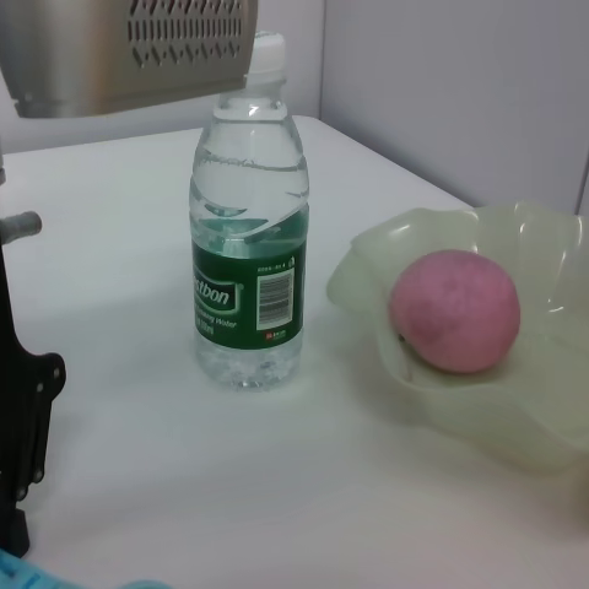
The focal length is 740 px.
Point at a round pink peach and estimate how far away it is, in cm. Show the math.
Pixel: (455, 311)
Edge pixels: (414, 263), (504, 357)
Span in the image = sqrt((504 - 414)^2 + (357 - 263)^2) = 130 px
True span: about 6.6 cm
Distance from the camera = focal length * true span / span in the image = 740 * 6.6 / 130 = 37.6 cm
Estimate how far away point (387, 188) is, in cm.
64.0
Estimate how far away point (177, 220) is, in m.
0.590
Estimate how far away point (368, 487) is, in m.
0.335
